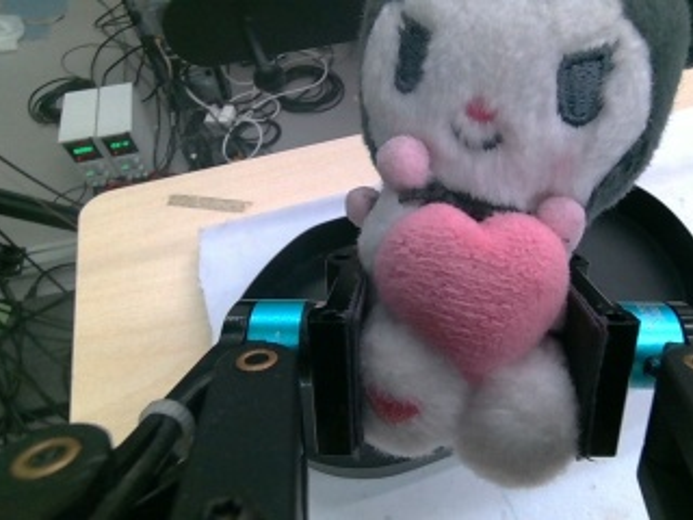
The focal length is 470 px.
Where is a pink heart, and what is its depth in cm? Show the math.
Pixel: (473, 276)
Opposite edges: (407, 215), (542, 333)
Apparent size = sqrt((542 - 407)**2 + (333 - 215)**2) = 179 px
True size ~ 3.2 cm
Depth = focal length * true size / apparent size = 470 * 3.2 / 179 = 8.4 cm
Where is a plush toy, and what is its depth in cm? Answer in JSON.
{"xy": [520, 87], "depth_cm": 7.8}
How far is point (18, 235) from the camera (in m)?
1.102
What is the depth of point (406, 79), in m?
0.084
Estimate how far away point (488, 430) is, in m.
0.080
